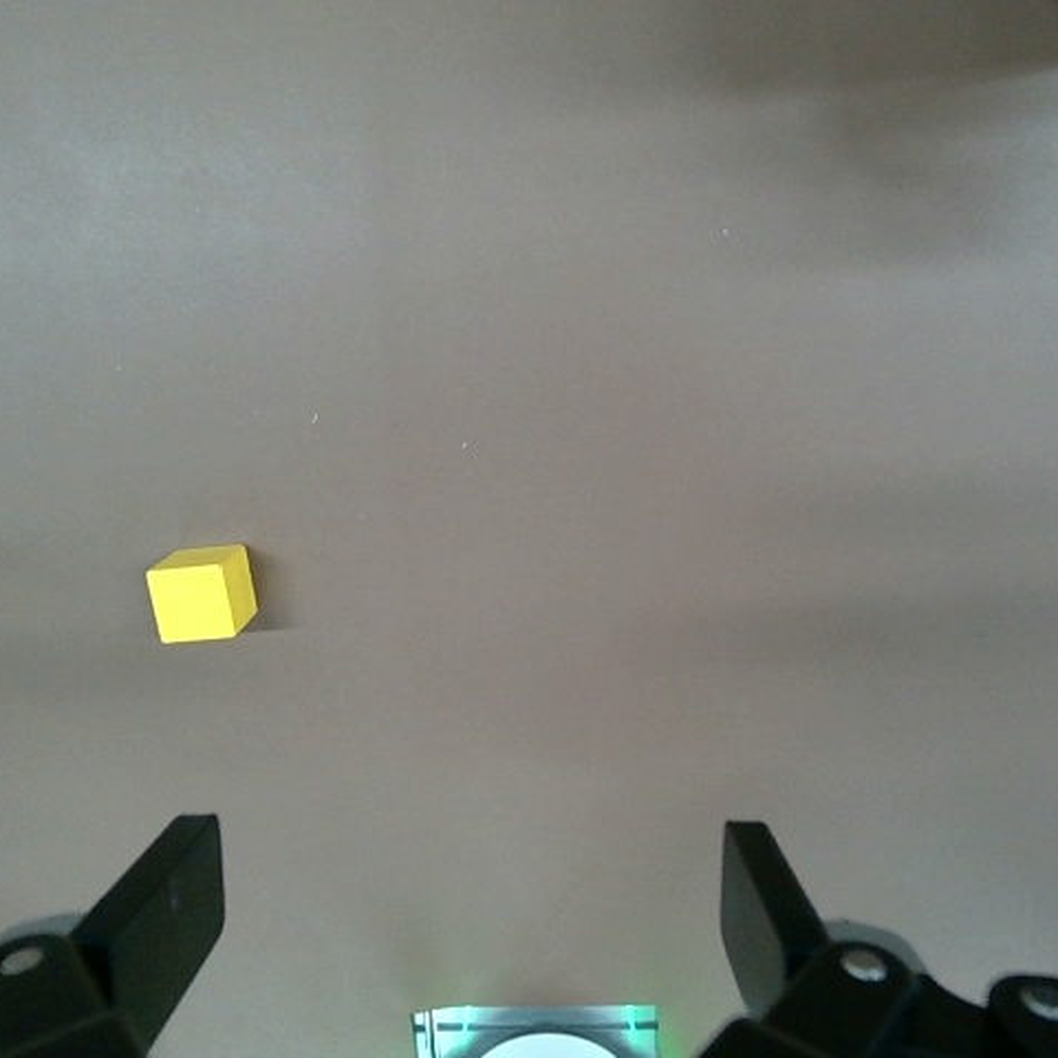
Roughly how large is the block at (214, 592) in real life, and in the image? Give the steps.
Actual size ≈ 6.5 cm
Edges: (151, 603), (254, 586)
Size in pixels = sqrt((254 - 151)^2 + (603 - 586)^2) = 104 px
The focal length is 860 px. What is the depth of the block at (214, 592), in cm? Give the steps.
Depth = focal length * actual size / size in pixels = 860 * 6.5 / 104 = 53.8 cm
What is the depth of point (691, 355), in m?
0.544
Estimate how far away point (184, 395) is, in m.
0.555
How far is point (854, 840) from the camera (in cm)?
63.6
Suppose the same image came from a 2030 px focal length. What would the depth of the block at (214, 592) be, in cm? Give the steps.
Depth = focal length * actual size / size in pixels = 2030 * 6.5 / 104 = 126.9 cm
